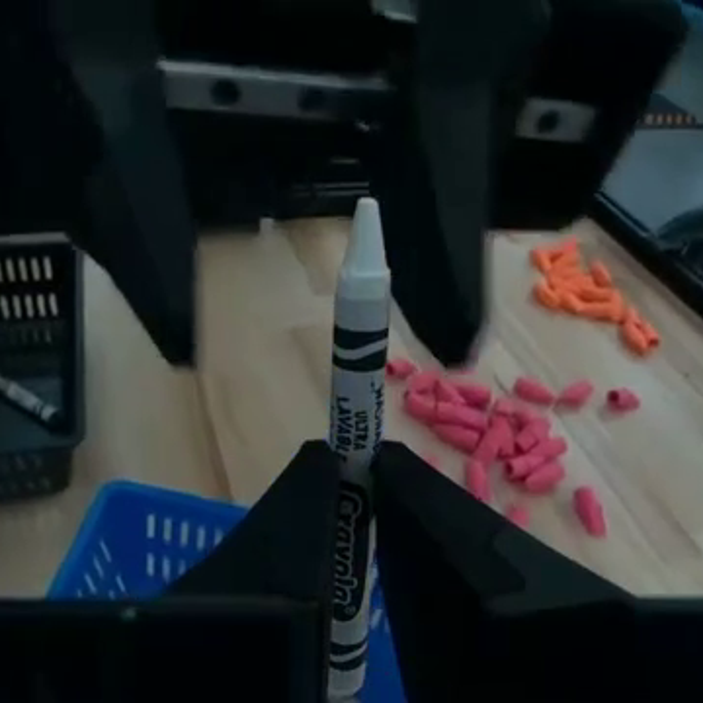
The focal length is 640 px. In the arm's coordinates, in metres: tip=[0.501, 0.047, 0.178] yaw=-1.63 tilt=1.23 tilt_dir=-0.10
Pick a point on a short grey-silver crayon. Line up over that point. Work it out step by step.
Short grey-silver crayon: at (354, 362)
Going straight down, the gripper lands at: (360, 463)
Error right in the image ≈ -0.005 m
Error up in the image ≈ -0.001 m
Image right, in the arm's axes = (cos(yaw), sin(yaw)) = (cos(-1.63), sin(-1.63)) = (-0.059, -0.998)
Image up, in the arm's axes = (-sin(yaw), cos(yaw)) = (0.998, -0.059)
Move = error right × image right + error up × image up = -0.005 × (-0.059, -0.998) + (-0.001) × (0.998, -0.059) = (-0.001, 0.005) m
Goal = tip + move = (0.501, 0.047) + (-0.001, 0.005) = (0.500, 0.052) m
Length of the move = √((-0.001)² + 0.005²) = 0.005 m
Already lined up (within 0.02 m)? 0.005 < 0.02, so yes
